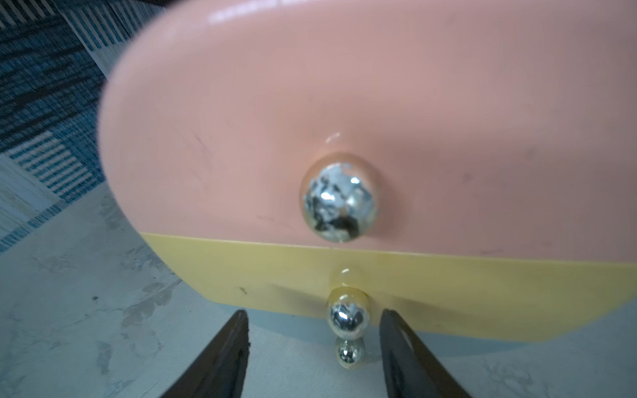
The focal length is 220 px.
(1) How far does point (553, 40) lie from the point of view of this shot?
Solution: 4.1 cm
(2) Tell me which of point (60, 300) and point (67, 108) is more distant from the lens.
Solution: point (67, 108)
(3) Point (234, 348) — depth?
Solution: 7.7 cm
